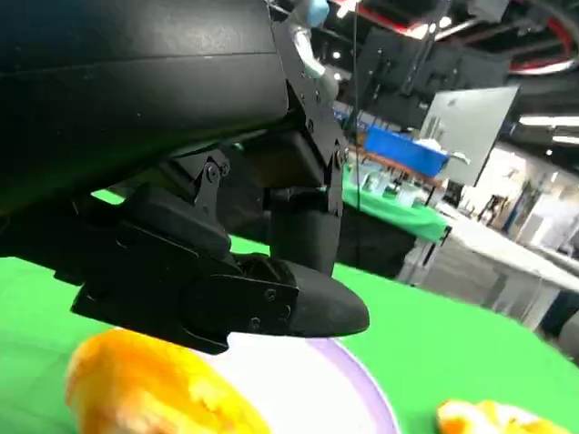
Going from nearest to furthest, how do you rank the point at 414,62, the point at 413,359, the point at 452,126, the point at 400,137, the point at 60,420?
the point at 60,420 → the point at 413,359 → the point at 400,137 → the point at 452,126 → the point at 414,62

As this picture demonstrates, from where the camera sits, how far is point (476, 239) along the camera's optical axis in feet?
3.984

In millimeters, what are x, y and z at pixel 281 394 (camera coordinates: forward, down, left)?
(255, 128, 6)

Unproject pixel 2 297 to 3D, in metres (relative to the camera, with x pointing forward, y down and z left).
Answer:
(0.255, 0.058, 0.204)

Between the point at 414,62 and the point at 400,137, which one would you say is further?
the point at 414,62

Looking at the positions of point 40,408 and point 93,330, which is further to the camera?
point 93,330

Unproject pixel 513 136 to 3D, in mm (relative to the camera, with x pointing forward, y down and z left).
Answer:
(4224, -977, -2692)

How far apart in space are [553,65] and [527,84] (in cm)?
29.5

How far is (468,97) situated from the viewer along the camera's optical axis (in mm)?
1398

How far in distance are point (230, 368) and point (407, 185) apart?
85.6cm

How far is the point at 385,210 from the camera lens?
0.939m

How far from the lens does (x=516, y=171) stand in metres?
4.116

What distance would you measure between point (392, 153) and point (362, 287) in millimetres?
615

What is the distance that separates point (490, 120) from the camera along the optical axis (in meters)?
1.211

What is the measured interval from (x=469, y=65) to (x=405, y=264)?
1815 millimetres

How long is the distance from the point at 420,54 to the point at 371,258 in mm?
1869

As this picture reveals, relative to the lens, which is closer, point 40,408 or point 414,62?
point 40,408

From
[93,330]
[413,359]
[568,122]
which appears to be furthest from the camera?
[568,122]

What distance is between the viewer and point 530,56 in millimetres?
4003

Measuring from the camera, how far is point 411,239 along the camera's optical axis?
974 mm

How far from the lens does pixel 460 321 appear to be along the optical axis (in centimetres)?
53.3

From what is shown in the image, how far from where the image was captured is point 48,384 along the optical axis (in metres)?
0.204

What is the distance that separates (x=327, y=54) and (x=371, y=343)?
481.3 cm
